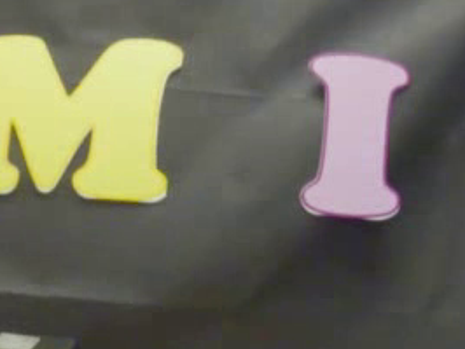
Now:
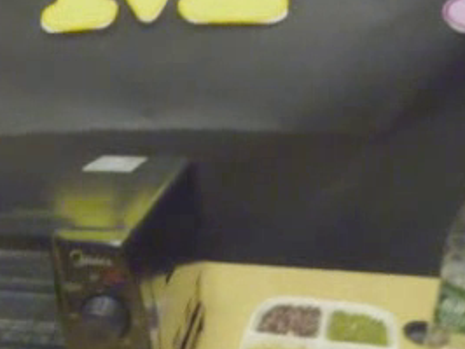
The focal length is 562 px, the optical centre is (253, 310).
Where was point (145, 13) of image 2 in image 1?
[43, 183]
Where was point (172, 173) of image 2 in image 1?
out of view
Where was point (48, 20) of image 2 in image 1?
out of view
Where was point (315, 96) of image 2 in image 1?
[183, 270]
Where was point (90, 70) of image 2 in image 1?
out of view
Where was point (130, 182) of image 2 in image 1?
out of view
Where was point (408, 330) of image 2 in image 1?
out of view
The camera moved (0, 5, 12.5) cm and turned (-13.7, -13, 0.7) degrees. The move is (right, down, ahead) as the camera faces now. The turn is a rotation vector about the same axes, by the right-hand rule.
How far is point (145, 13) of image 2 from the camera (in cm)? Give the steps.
In image 1: (43, 183)
Lens distortion: too large to triangulate
Estimated depth ≈ 65.5 cm
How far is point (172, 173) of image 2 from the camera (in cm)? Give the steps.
In image 1: out of view, so can't triangulate
Estimated depth ≈ 49.6 cm
